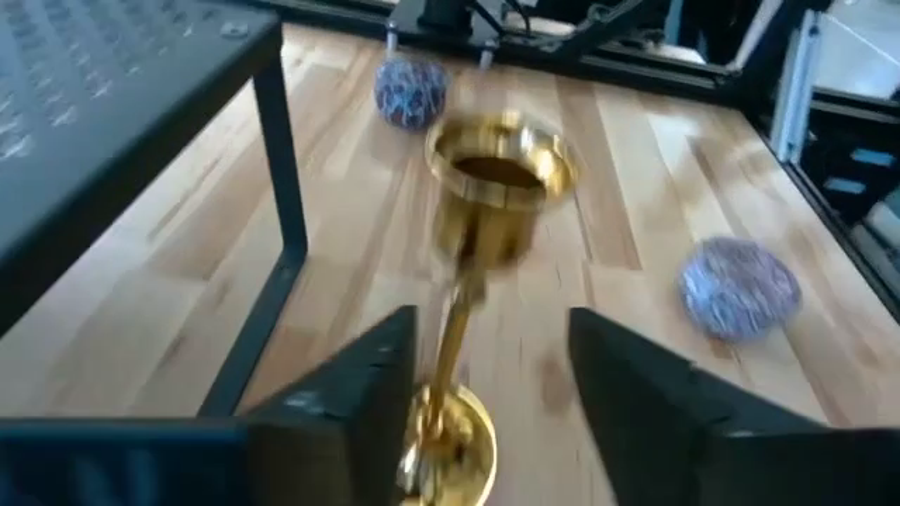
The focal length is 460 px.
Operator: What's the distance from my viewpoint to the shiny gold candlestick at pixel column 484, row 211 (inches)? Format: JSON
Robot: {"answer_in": 3.7}
